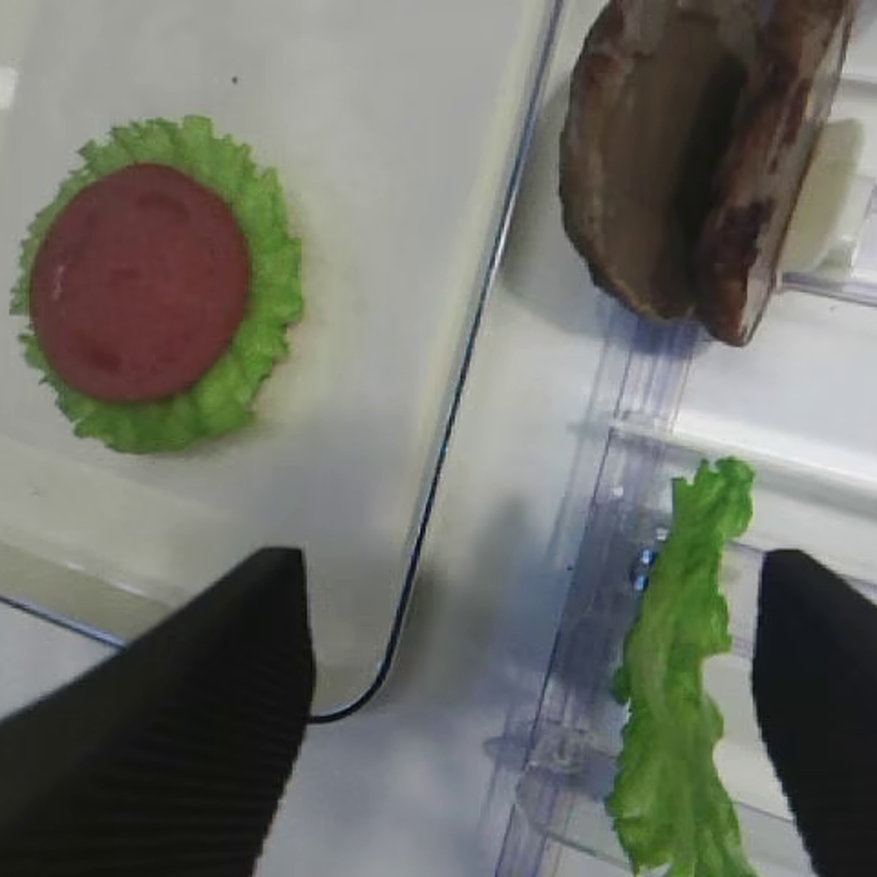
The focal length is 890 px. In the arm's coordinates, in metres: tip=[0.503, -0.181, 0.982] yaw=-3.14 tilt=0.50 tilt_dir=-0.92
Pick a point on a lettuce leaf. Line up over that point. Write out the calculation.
Lettuce leaf: pixel (212, 410)
Going straight down, the gripper lands at: (675, 511)
Error right in the picture: about -0.159 m
Error up in the picture: about 0.026 m
Picture right, in the arm's axes = (cos(yaw), sin(yaw)) = (cos(-3.14), sin(-3.14)) = (-1.000, -0.002)
Picture up, in the arm's axes = (-sin(yaw), cos(yaw)) = (0.002, -1.000)
Move = error right * picture right + error up * picture up = -0.159 * (-1.000, -0.002) + 0.026 * (0.002, -1.000) = (0.159, -0.026) m
Target = tip + move = (0.503, -0.181) + (0.159, -0.026) = (0.662, -0.207) m
Length of the move = sqrt(0.159^2 + (-0.026)^2) = 0.161 m
Lined up before moving (within 0.02 m)? 0.161 >= 0.02, so no
